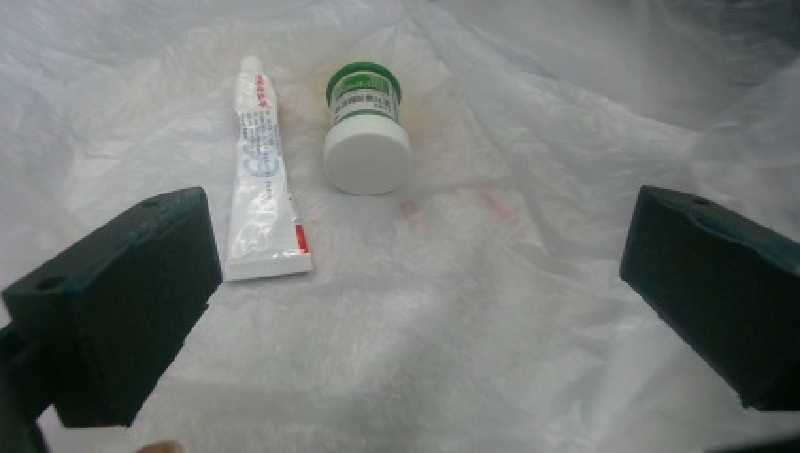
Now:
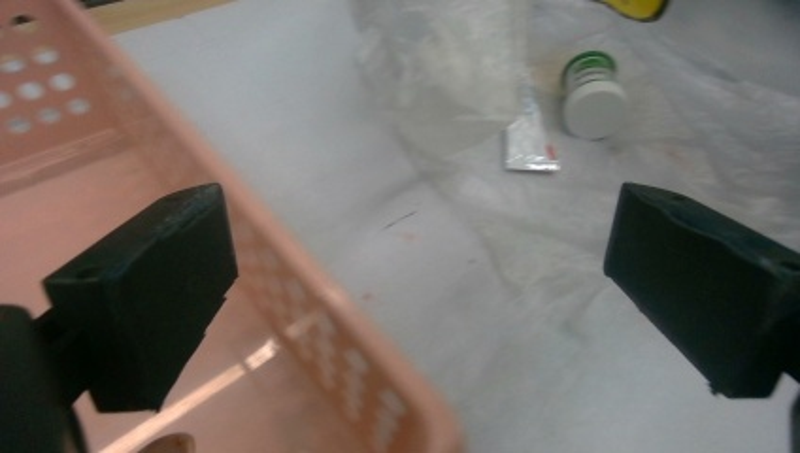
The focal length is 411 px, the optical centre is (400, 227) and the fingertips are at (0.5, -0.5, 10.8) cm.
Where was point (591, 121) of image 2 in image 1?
[365, 173]
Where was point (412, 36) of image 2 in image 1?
out of view
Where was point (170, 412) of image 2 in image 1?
out of view
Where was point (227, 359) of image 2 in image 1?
out of view
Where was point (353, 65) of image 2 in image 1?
out of view
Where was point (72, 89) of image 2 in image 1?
out of view
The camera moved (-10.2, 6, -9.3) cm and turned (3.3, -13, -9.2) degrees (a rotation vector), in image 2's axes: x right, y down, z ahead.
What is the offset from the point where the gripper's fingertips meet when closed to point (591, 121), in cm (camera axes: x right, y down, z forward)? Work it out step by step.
Same point in image 1: (365, 173)
Lens distortion: small
Corrected for the turn = (365, 173) rotated by (-3.3, 13, 9.2) degrees = (466, 199)
Parallax in x = 466 − 591 = -125 px
Pixels from centre = 466 − 400 = 66 px
Depth = (focal length × move right − pixels from centre × move ahead) / parallax = (411 × (-10.2) − 66 × (-9.3)) / (-125) = (-4192.2 − (-613.8)) / (-125) = -3578.4 / (-125) = 28.6 cm
Right of the camera = (x − centre x) × depth / focal length = (591 − 400) × 28.6 / 411 = 13.3 cm
Down from the camera = (y − centre y) × depth / focal length = (121 − 227) × 28.6 / 411 = -7.4 cm
From the fingertips = (right, down, depth) − fingertips = (13.3, -7.4, 28.6) − (0.5, -0.5, 10.8) = (12.8, -6.9, 17.8) cm
Between the fingers? no
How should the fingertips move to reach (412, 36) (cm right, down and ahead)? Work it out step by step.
Same point in image 1: out of view, so can't triangulate
Depth ≈ 15.4 cm
Right of the camera = (x − centre x) × depth / focal length = (412 − 400) × 15.4 / 411 = 0.4 cm
Down from the camera = (y − centre y) × depth / focal length = (36 − 227) × 15.4 / 411 = -7.2 cm
From the fingertips = (right, down, depth) − fingertips = (0.4, -7.2, 15.4) − (0.5, -0.5, 10.8) = (-0.1, -6.7, 4.6) cm
Between the fingers? no
